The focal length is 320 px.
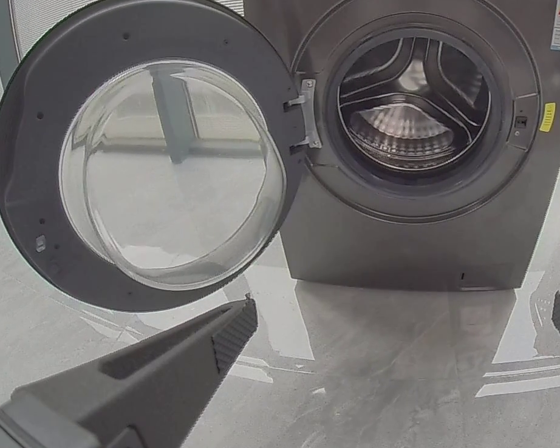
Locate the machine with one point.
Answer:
[422, 91]

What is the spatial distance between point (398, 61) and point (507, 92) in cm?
21.5

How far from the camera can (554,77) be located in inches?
13.05

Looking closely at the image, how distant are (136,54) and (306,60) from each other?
0.27 m

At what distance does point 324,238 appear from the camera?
724 millimetres

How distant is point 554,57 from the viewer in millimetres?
312

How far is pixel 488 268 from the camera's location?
62.7 centimetres

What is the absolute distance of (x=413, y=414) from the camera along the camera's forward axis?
21.50 inches

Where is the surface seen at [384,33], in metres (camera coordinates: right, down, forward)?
(0.145, -0.291, 0.408)

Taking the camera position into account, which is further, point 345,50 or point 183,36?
point 345,50

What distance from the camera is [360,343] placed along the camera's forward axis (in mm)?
696

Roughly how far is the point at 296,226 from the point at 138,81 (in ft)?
1.51

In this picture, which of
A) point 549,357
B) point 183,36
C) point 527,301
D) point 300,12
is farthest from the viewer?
point 527,301

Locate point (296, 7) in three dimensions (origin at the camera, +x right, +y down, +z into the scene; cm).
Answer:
(0.5, -33.8, 43.5)

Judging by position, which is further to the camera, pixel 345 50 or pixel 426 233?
pixel 426 233

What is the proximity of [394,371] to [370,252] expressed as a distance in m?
0.26

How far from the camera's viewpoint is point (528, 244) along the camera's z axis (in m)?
0.55

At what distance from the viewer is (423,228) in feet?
2.01
